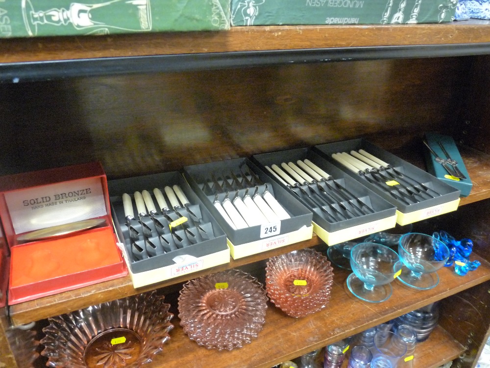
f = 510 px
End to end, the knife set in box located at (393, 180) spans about 9.3 inches.
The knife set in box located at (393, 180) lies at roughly 31.3 inches from the camera.
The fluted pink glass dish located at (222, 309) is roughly 5.3 inches across.
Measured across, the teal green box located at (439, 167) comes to 2.3 inches.
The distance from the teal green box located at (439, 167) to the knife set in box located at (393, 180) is 3.9 inches.
